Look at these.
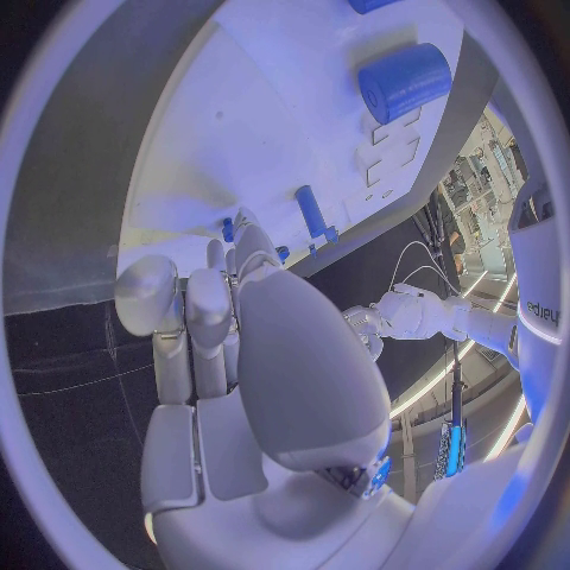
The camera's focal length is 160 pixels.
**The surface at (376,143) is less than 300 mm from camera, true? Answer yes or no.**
yes

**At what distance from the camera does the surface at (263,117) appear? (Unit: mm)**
79 mm

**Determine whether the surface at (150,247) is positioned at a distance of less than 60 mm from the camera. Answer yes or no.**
no

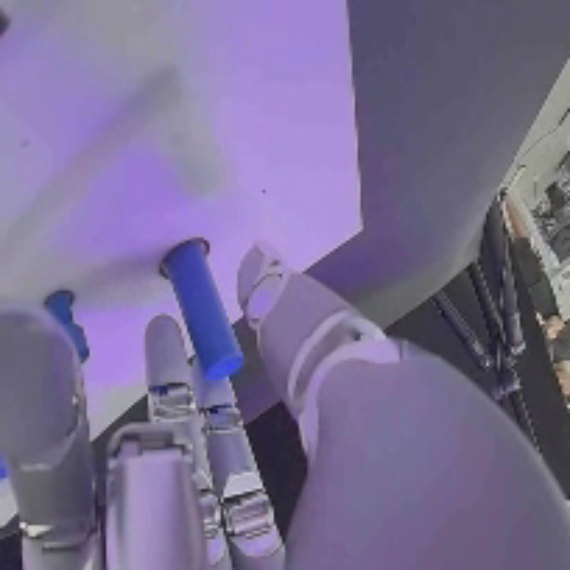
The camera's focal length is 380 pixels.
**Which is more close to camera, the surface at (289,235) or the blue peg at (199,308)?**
the blue peg at (199,308)

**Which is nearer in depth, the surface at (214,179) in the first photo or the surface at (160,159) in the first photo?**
the surface at (160,159) in the first photo

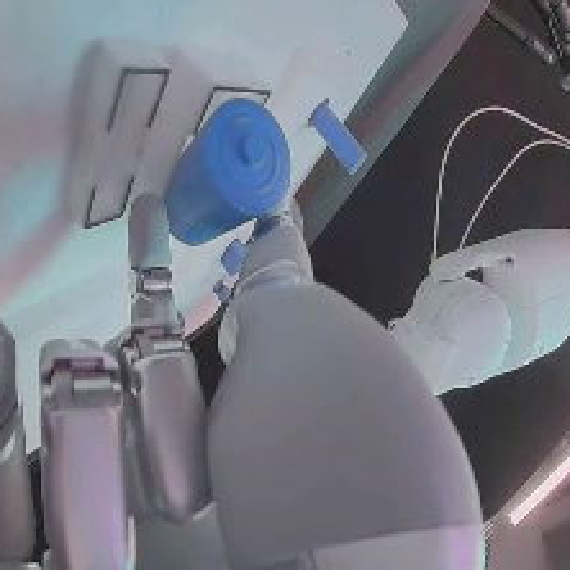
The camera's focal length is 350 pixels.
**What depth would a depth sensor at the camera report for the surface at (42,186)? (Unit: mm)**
97 mm

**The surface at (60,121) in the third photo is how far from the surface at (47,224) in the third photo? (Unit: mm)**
39 mm

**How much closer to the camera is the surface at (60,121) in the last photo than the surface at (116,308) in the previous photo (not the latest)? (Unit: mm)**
67 mm

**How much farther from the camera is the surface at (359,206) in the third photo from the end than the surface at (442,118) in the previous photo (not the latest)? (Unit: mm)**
55 mm

